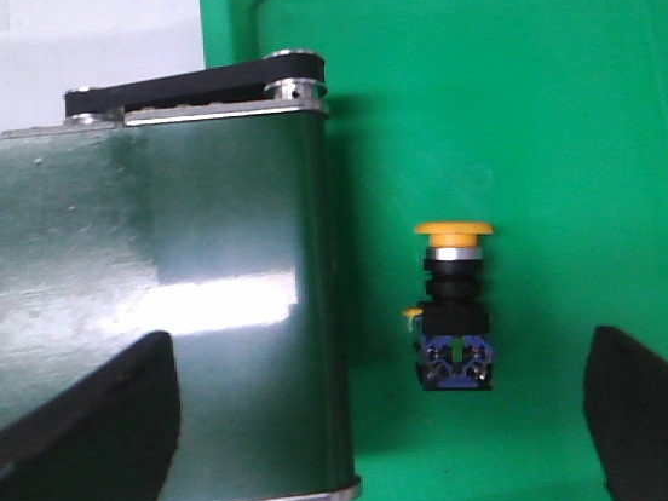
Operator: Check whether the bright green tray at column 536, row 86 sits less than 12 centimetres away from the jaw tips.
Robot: no
